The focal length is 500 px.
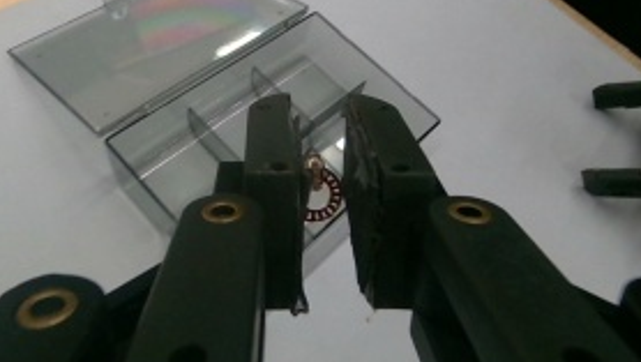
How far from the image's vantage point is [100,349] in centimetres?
6.0

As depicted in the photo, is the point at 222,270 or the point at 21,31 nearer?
the point at 222,270

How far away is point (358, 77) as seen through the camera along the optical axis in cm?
37.3

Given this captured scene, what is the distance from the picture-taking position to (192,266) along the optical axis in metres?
0.064

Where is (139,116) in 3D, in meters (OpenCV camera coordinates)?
(-0.108, -0.039, 0.291)

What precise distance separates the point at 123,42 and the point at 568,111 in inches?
14.85

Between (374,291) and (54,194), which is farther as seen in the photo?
(54,194)

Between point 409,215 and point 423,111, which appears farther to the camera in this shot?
point 423,111

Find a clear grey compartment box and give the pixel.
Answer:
(176, 155)

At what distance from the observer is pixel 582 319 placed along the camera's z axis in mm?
58

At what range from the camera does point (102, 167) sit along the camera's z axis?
0.317 metres

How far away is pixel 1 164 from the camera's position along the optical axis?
0.983ft

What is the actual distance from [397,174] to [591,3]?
79.1cm

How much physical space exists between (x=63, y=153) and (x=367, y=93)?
217 millimetres

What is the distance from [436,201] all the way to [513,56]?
1.415ft

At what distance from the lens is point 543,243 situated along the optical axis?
14.99 inches

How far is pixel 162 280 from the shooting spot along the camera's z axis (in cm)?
6.2

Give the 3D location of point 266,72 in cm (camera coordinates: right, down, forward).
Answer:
(-4.1, -8.2, 37.2)
